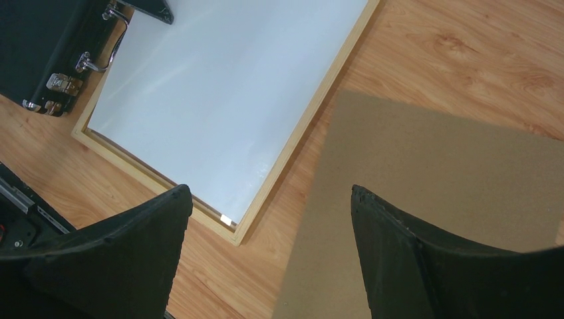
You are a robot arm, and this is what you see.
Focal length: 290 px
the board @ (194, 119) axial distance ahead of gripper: 24.9 cm
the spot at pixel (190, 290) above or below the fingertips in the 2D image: below
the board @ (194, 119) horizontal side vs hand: left
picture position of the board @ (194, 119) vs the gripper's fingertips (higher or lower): higher
